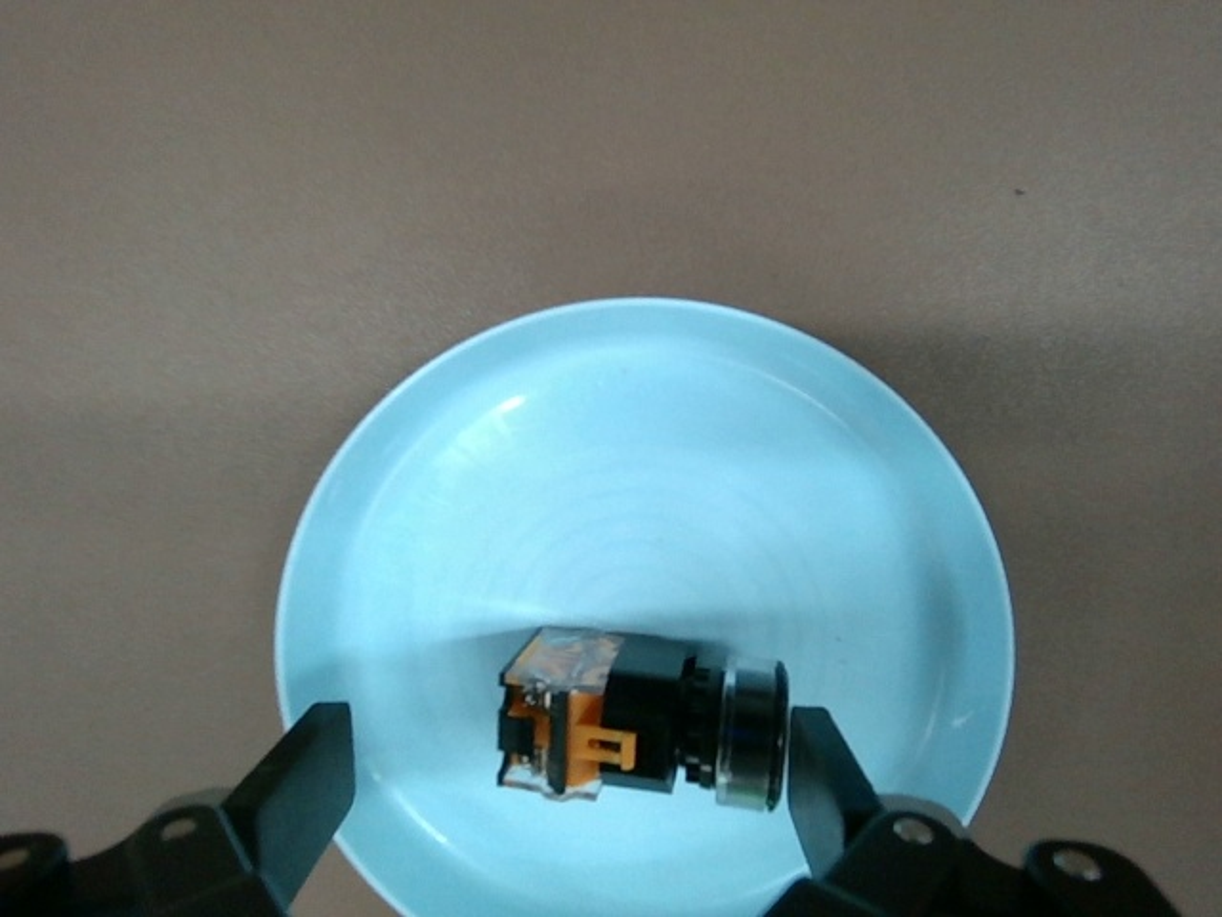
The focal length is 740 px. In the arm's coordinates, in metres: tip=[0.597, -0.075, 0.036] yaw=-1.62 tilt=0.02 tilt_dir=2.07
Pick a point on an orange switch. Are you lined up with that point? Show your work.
Orange switch: pixel (638, 721)
Going straight down, the gripper lands at: (572, 736)
Error right in the image: about 0.015 m
Error up in the image: about 0.004 m
Image right, in the arm's axes = (cos(yaw), sin(yaw)) = (cos(-1.62), sin(-1.62)) = (-0.049, -0.999)
Image up, in the arm's axes = (-sin(yaw), cos(yaw)) = (0.999, -0.049)
Move = error right * image right + error up * image up = 0.015 * (-0.049, -0.999) + 0.004 * (0.999, -0.049) = (0.003, -0.015) m
Goal = tip + move = (0.597, -0.075) + (0.003, -0.015) = (0.600, -0.090) m
Distance to move = sqrt(0.003^2 + (-0.015)^2) = 0.015 m
Lined up (within 0.02 m)? 0.015 < 0.02, so yes
